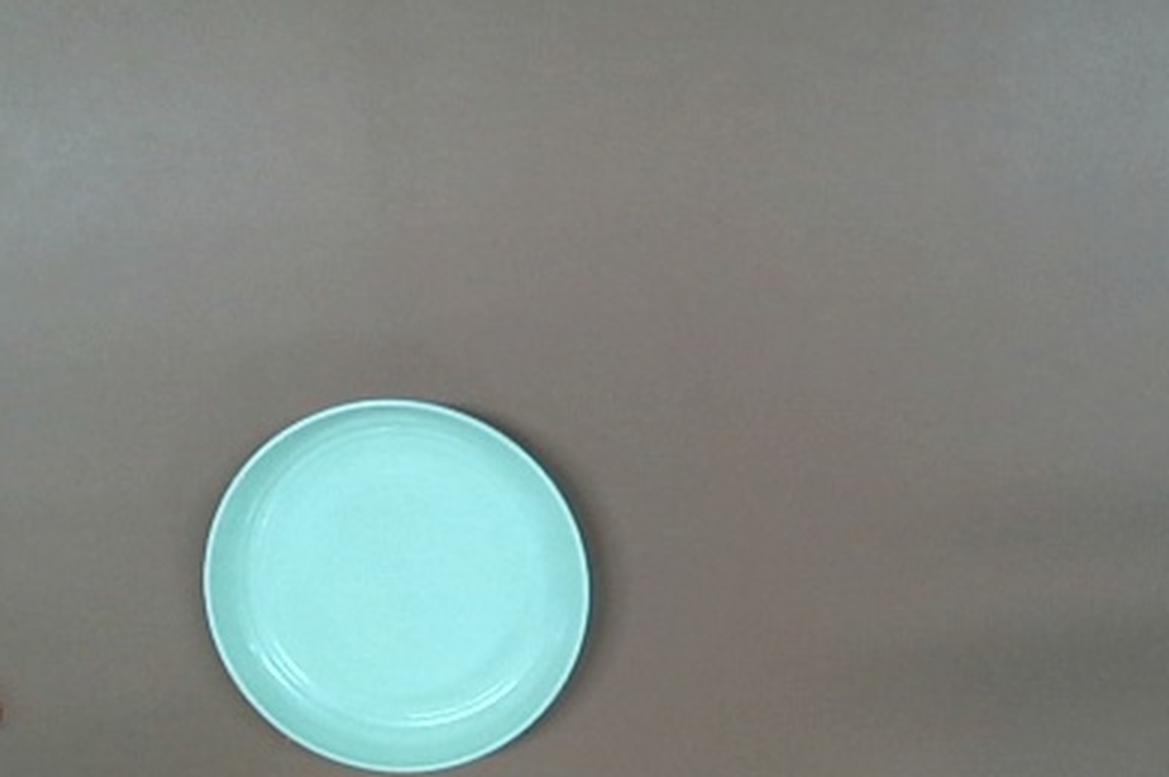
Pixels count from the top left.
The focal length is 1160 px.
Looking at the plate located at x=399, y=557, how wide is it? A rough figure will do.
20 cm
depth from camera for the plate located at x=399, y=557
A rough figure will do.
61 cm
